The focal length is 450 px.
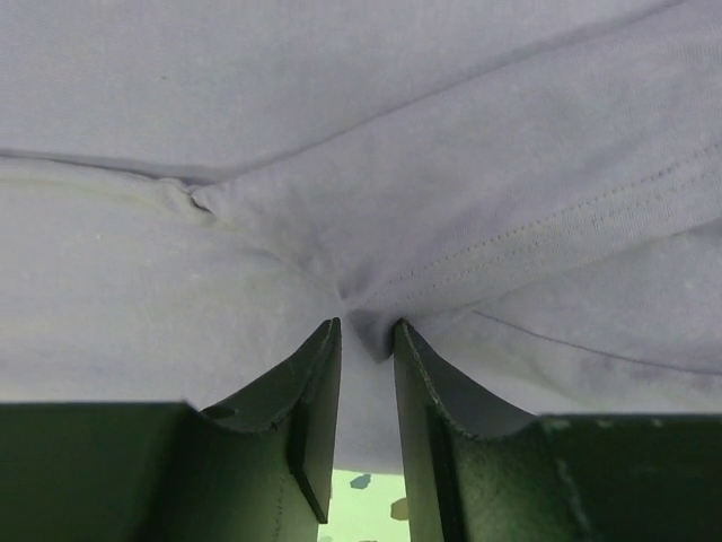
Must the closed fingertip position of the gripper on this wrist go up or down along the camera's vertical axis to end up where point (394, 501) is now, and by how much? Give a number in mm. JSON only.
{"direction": "down", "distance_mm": 83}

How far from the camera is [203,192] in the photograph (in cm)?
14.4

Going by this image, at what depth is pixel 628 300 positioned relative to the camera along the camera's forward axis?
148 millimetres

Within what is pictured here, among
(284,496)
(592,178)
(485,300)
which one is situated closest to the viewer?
(284,496)

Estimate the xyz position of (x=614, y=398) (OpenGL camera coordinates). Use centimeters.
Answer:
(8.8, -4.3, -15.8)

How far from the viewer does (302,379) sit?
0.092 meters

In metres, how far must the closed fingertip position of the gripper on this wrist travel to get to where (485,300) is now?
0.043

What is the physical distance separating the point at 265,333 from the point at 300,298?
22mm

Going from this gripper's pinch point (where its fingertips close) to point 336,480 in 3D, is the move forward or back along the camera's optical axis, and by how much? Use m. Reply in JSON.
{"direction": "forward", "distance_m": 0.048}

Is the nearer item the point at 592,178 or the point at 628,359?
the point at 592,178

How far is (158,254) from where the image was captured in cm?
16.6

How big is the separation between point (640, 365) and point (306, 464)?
0.429 ft

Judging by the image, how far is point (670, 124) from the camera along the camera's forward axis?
124mm

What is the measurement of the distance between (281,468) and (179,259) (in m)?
0.127

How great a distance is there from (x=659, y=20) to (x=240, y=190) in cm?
12.8

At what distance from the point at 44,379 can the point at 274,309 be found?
11.9 centimetres

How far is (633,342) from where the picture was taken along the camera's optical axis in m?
0.153

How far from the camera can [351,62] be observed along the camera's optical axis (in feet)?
0.437

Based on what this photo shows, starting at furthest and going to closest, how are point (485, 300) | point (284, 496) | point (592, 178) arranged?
point (485, 300)
point (592, 178)
point (284, 496)

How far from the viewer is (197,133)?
0.482 ft

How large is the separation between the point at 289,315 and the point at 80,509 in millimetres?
140

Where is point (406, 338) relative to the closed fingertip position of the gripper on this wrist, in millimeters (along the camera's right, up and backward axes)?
(12, 1, 25)

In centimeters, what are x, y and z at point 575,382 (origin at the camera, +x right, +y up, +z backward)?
(7.4, -3.7, -15.9)

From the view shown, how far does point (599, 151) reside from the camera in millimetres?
128

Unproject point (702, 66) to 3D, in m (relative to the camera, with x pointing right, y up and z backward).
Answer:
(0.090, 0.058, -0.119)

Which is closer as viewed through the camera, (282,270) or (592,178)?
(592,178)
